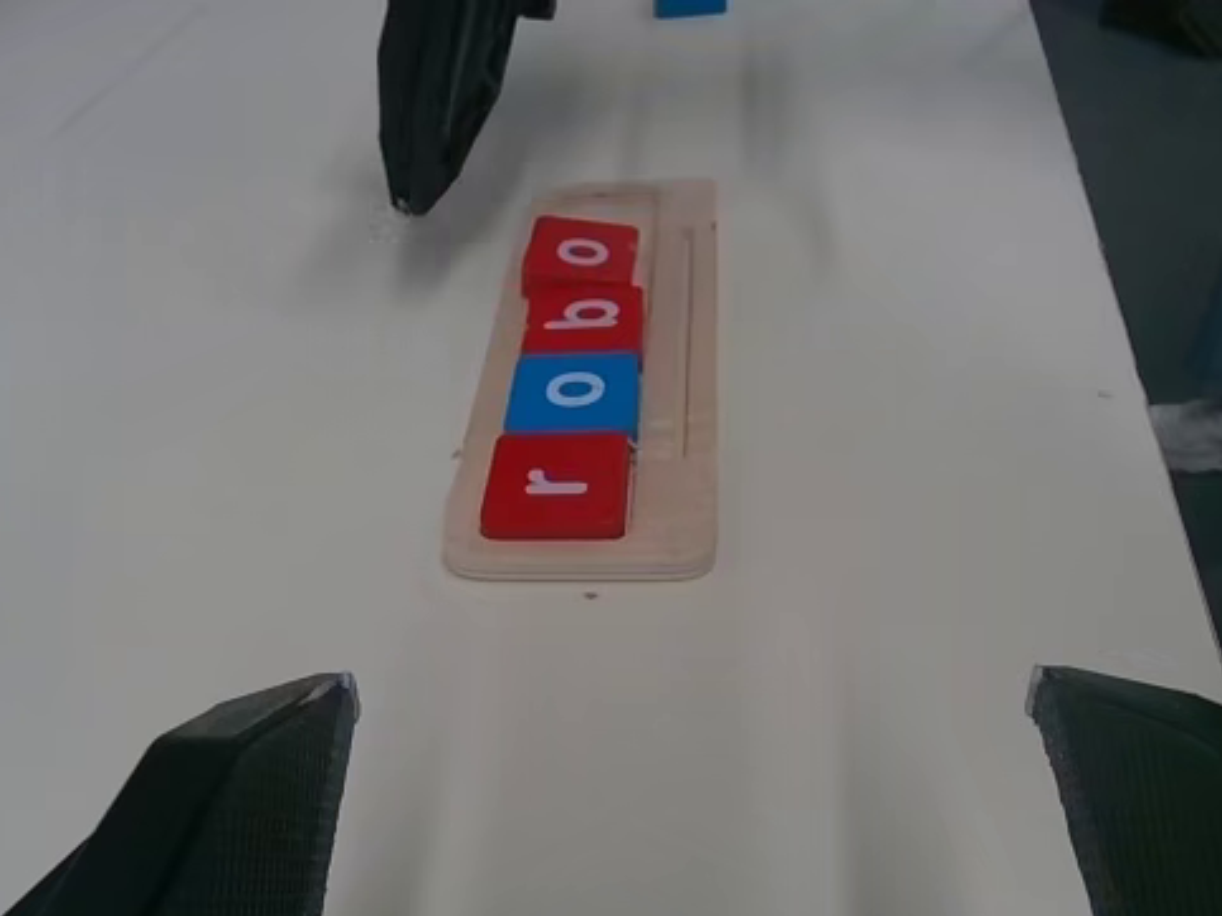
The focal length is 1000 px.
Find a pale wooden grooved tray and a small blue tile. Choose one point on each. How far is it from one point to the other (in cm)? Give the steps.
Pale wooden grooved tray: at (671, 537), depth ≈ 21.5 cm
Small blue tile: at (565, 393), depth ≈ 24.2 cm
Gap in the image plane ≈ 4.4 cm
Depth gap = 24.2 - 21.5 = 2.7 cm
Distance = √(gap in the image plane² + depth gap²) = √(4.4² + 2.7²) = 5.2 cm
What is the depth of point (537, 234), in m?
0.288
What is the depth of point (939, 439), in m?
0.233
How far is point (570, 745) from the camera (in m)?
0.188
